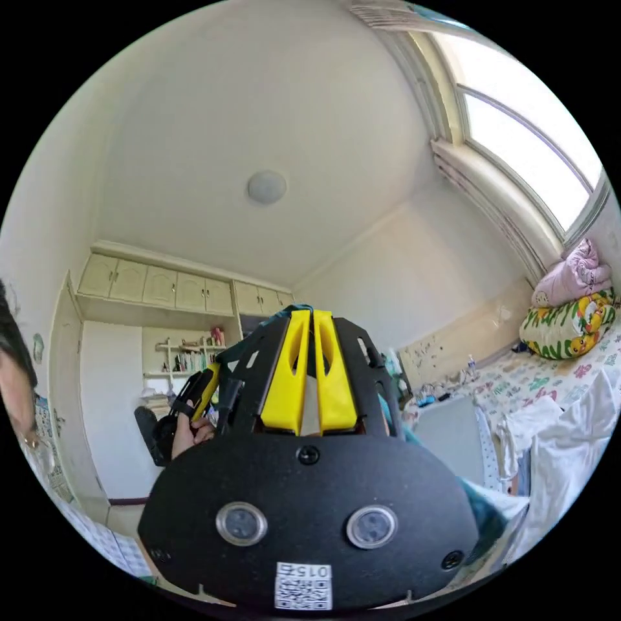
**is the spot at pixel (195, 305) closer than 420 centimeters to the camera
(Y/N)**
Y

**Let me know the depth of the spot at pixel (455, 303). In centimetres, please. Digits only.**
237

**The spot at pixel (215, 330) vs the spot at pixel (460, 228), which is nearer the lens?**
spot at pixel (460, 228)

**What is the true 3D distance from the spot at pixel (372, 196) to the spot at pixel (195, 305)? In centimetres, please. Digits only.**
364

**Tell me the distance between the camera and the spot at pixel (323, 221). In centimetres, please. Digits only.**
306

